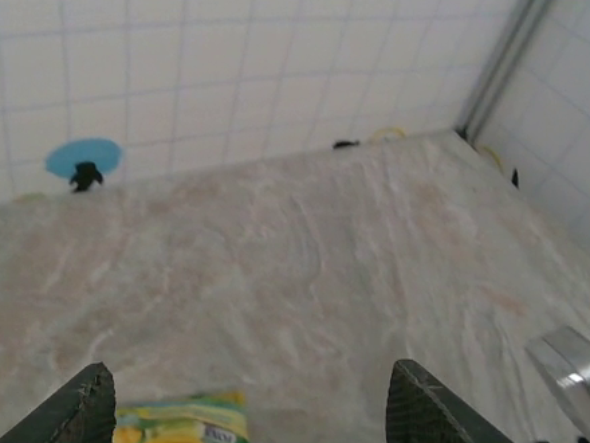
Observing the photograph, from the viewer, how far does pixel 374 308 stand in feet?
1.904

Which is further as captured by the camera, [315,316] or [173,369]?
[315,316]

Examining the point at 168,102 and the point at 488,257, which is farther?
the point at 488,257

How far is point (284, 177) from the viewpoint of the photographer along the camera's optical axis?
0.706m

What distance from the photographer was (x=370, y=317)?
1.870 feet

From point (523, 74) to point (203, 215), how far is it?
21.60 inches

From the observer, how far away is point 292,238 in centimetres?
62.8

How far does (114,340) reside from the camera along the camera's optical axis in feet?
1.583

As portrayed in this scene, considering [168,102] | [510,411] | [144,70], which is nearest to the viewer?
[510,411]

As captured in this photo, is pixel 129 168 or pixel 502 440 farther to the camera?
pixel 129 168

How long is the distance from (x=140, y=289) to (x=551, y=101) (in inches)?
25.59

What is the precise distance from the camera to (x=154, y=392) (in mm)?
456

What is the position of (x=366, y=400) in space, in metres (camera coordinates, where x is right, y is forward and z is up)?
(0.066, 0.499, -0.166)

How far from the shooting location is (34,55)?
19.42 inches

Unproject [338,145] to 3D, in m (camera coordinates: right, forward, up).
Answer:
(0.065, 0.813, 0.116)

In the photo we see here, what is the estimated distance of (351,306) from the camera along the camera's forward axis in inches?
22.62

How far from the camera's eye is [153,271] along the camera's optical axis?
1.799 ft

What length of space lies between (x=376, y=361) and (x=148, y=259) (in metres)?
0.258

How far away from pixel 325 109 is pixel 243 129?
0.126 m

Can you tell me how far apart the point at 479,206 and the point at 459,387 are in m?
0.300

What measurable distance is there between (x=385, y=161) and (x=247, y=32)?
291 mm

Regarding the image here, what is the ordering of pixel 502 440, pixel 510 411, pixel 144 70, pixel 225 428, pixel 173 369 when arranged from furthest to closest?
pixel 144 70, pixel 510 411, pixel 173 369, pixel 225 428, pixel 502 440

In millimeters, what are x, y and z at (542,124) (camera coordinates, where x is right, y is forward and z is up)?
(371, 824, 147)
